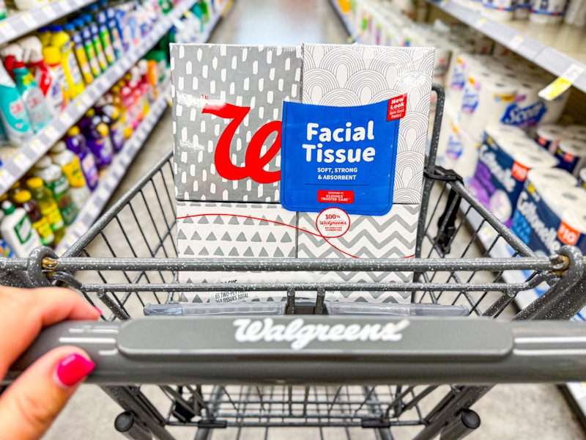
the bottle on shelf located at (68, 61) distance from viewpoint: 199.5cm.
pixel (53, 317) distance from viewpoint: 74.9cm.
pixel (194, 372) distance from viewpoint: 73.6cm.
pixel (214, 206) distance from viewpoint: 109.7cm.
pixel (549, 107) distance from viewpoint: 191.6cm.
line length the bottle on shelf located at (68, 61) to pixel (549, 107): 180.1cm.
